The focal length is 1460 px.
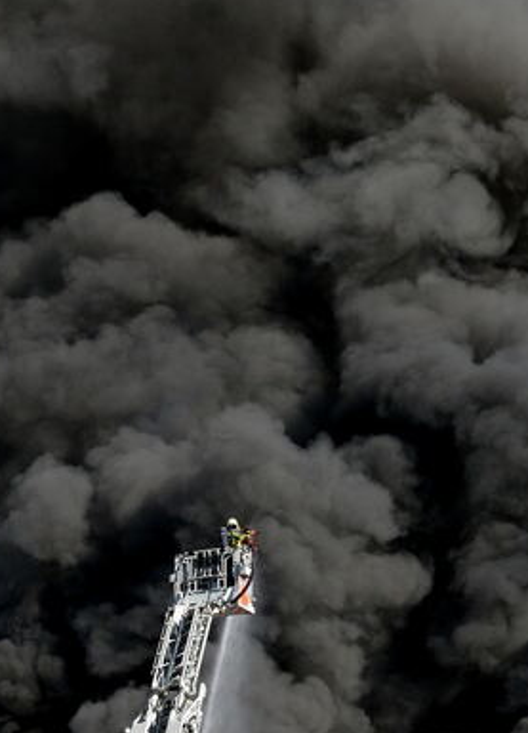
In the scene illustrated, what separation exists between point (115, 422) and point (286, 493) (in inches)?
240

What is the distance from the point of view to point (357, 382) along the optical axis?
36.8m

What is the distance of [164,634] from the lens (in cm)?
2112

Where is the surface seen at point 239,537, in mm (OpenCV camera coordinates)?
(-383, 2633, 22498)

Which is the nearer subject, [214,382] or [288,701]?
[288,701]

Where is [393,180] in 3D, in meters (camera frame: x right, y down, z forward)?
(3.38, -4.83, 38.59)

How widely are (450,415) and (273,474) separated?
17.1 ft

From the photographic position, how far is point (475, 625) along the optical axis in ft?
113

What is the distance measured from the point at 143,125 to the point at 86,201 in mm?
2947

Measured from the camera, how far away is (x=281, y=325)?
136 feet

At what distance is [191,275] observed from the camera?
40.5 metres

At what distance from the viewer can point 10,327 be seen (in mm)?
39891

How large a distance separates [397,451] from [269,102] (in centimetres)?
1225

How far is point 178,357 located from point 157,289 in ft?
8.80

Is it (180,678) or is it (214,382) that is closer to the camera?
(180,678)

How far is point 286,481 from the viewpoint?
33.6 m

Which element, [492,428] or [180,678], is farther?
[492,428]

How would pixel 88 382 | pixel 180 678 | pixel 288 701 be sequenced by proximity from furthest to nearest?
pixel 88 382 > pixel 288 701 > pixel 180 678

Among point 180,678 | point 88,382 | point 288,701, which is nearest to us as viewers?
point 180,678

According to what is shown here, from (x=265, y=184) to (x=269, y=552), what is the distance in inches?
478

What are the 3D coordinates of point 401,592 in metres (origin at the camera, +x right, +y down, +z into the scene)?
(3.34, 5.48, 35.33)

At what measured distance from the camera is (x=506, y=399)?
35.1 metres

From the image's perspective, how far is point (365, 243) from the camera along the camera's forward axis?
3904cm
